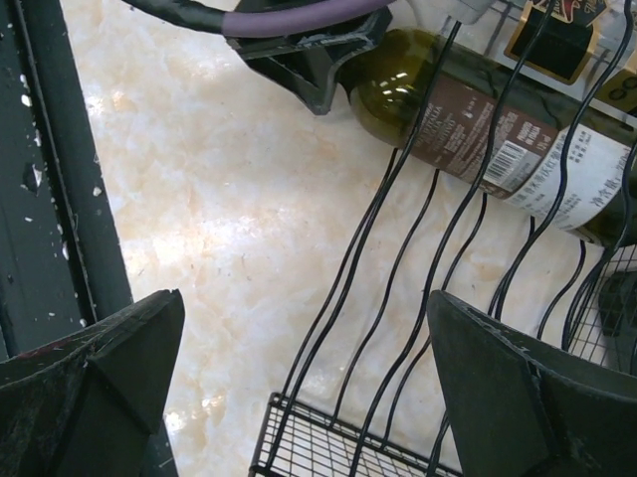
[request] In this picture, how far from the camera is the point at x=180, y=144?
[reply] The picture puts the point at x=180, y=144 at a depth of 34.2 cm.
[request] In this picture, how far from the camera is the point at x=480, y=231?
[reply] The picture puts the point at x=480, y=231 at a depth of 34.1 cm.
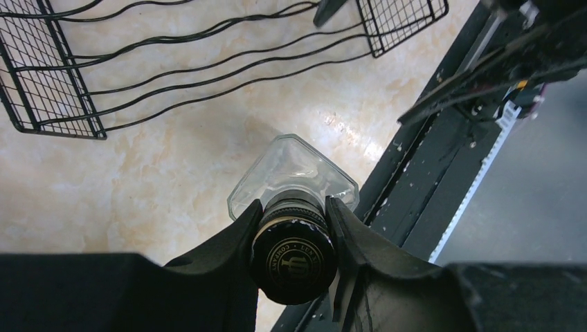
[request] In this picture, how far from the camera is the point at x=256, y=84?
[reply] The picture puts the point at x=256, y=84 at a depth of 38.5 cm.
[request] In this picture, how far from the camera is the point at x=297, y=261?
[reply] The picture puts the point at x=297, y=261 at a depth of 9.9 cm.
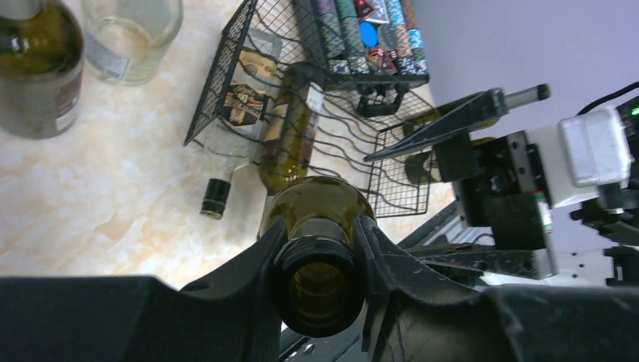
[request] In this picture, how far from the camera is the point at x=578, y=179?
[reply] The picture puts the point at x=578, y=179 at a depth of 19.2 cm.
[request] In this picture, how far from the camera is the point at x=335, y=309?
[reply] The picture puts the point at x=335, y=309 at a depth of 10.7 cm.
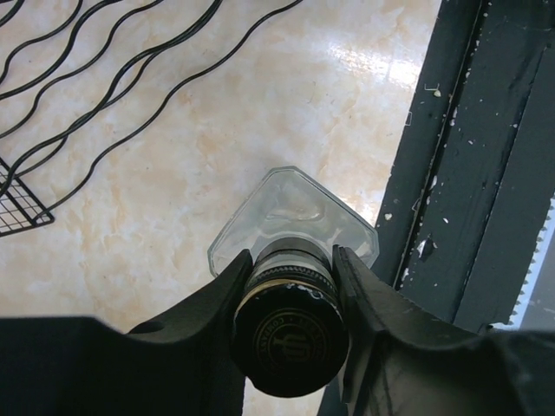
[request] In this picture, how far from the camera is the point at x=151, y=37?
[reply] The picture puts the point at x=151, y=37 at a depth of 35.2 cm.
[request] In this picture, how far from the camera is the point at x=516, y=321?
[reply] The picture puts the point at x=516, y=321 at a depth of 35.7 cm.
